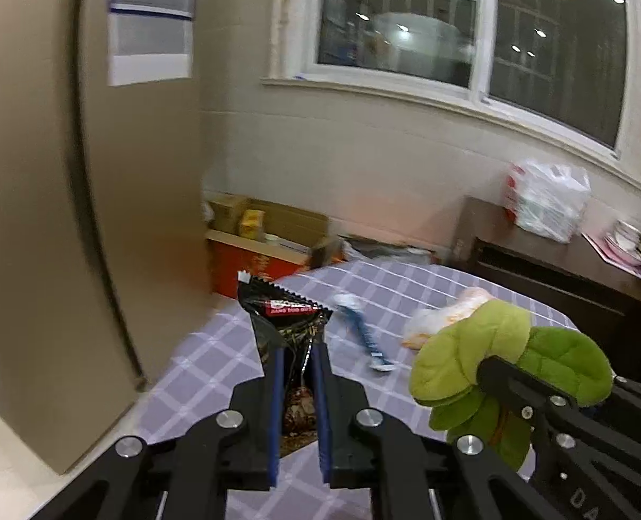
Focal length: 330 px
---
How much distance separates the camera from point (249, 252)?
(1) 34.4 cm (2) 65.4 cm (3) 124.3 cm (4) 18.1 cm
3
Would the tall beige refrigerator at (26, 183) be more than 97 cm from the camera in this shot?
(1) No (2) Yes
1
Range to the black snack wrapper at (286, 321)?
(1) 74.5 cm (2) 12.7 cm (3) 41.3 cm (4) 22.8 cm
2
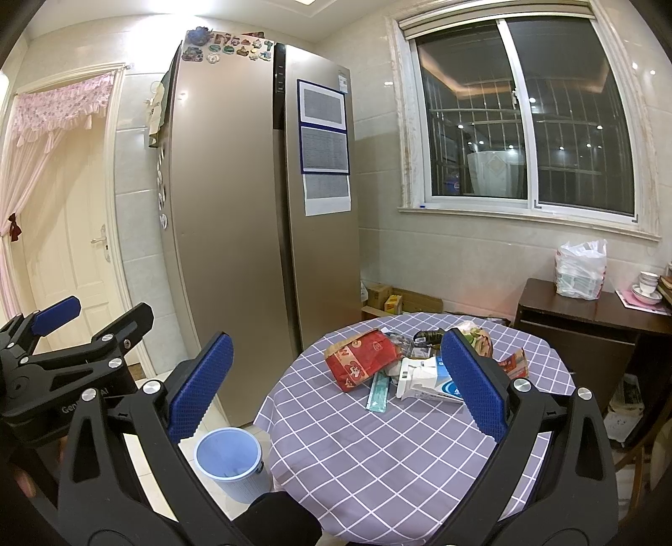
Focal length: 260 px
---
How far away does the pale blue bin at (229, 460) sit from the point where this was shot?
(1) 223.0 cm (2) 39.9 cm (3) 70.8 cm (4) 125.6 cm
3
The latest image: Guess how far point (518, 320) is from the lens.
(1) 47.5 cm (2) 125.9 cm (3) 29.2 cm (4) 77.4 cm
4
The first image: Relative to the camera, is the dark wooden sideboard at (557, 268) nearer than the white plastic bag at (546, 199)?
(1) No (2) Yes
2
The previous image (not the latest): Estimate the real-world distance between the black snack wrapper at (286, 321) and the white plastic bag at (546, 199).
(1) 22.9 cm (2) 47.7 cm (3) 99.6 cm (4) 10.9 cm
3
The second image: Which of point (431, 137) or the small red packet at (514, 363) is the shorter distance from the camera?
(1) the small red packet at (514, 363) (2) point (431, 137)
1
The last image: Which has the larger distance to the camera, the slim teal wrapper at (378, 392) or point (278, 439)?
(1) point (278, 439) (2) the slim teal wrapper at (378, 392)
2
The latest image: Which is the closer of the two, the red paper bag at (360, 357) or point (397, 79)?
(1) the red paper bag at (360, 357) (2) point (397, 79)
1
